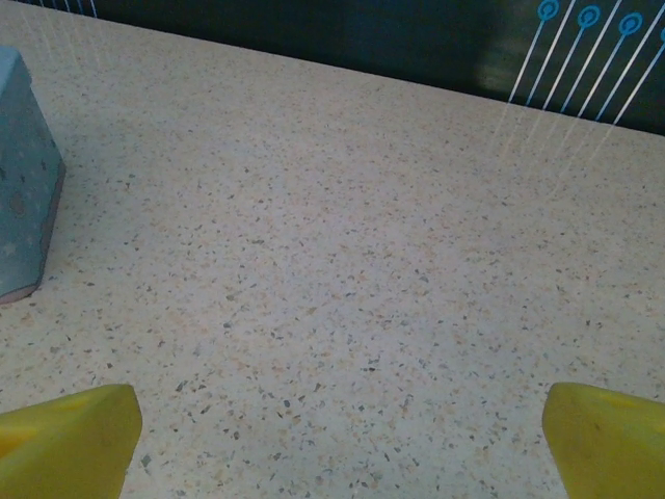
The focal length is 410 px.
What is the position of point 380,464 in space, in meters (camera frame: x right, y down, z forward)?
(0.019, 0.086, 0.166)

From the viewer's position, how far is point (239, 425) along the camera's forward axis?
17.1 cm

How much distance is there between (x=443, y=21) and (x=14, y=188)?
0.395m

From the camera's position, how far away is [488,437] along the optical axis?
0.178 metres

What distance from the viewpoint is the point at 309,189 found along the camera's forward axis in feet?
0.944

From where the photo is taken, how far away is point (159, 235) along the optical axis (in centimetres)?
24.3

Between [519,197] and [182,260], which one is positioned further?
[519,197]

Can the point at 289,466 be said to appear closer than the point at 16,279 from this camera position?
Yes

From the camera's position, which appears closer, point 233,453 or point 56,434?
point 56,434

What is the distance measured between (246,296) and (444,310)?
0.355 ft

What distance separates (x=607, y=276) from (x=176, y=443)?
26.5cm

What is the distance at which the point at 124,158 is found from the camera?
292mm

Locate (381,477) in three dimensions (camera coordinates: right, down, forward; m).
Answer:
(0.019, 0.090, 0.162)

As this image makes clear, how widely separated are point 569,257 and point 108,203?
11.89 inches

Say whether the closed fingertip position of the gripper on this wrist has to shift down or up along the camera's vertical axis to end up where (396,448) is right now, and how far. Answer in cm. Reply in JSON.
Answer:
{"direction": "down", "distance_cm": 4.8}

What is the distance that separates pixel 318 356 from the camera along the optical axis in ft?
0.649

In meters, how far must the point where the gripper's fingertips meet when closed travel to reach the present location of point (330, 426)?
0.091

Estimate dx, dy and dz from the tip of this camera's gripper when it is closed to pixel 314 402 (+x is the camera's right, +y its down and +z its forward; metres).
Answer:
(-0.010, 0.032, 0.088)

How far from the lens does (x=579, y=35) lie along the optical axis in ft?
1.266

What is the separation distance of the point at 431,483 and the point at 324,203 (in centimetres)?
17.9

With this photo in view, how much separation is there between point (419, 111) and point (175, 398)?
1.085ft

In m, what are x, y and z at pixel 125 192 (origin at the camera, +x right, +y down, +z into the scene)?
(-0.137, -0.040, 0.266)

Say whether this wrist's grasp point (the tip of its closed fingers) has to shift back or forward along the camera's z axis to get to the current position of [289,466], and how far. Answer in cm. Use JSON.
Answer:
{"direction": "forward", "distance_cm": 6.9}

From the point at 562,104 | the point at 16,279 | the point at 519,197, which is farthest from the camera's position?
the point at 562,104

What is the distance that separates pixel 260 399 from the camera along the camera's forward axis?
180mm

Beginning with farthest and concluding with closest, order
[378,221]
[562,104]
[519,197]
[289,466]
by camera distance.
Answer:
[562,104], [519,197], [378,221], [289,466]

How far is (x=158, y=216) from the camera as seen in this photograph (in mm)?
253
